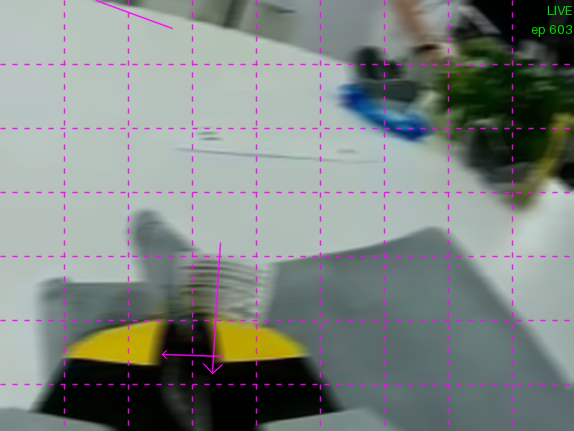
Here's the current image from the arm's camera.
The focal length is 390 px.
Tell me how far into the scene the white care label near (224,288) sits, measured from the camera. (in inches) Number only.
5
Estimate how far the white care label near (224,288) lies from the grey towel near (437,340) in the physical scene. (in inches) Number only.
8
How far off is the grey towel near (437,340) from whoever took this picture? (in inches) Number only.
10
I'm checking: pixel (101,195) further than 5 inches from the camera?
Yes
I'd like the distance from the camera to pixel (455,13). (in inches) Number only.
61
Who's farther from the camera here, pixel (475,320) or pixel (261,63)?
pixel (261,63)
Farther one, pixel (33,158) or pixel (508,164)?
pixel (508,164)
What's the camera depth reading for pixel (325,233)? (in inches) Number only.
13
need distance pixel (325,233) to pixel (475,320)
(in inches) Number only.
6
